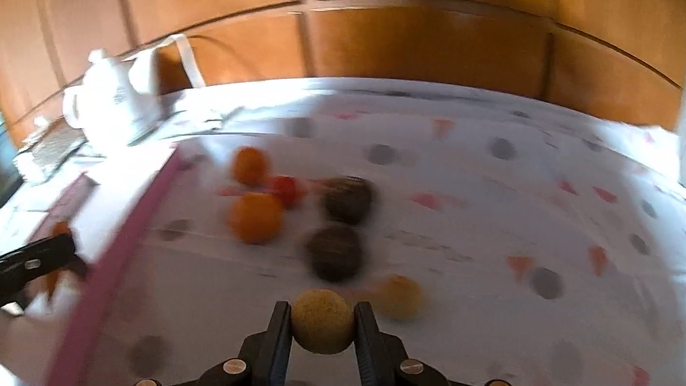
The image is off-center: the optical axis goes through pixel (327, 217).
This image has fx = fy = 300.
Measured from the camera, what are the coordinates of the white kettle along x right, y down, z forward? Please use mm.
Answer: -356, -202, 366
